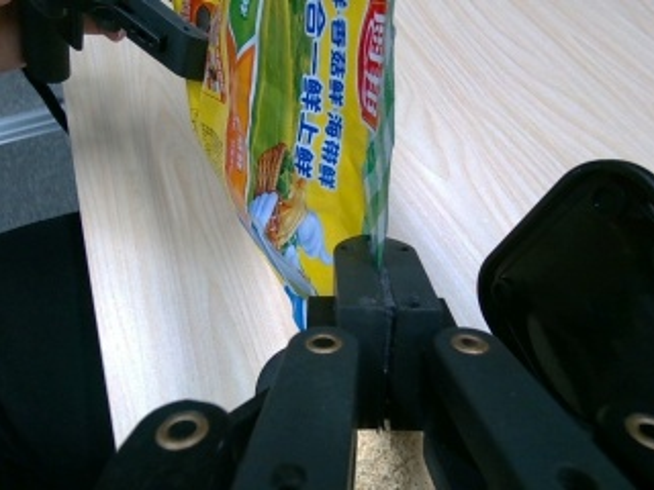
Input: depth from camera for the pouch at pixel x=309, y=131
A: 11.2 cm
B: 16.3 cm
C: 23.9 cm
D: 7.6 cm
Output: A
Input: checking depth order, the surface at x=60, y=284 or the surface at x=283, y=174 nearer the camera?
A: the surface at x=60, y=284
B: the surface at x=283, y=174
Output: B
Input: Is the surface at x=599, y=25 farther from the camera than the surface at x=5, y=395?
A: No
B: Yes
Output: B
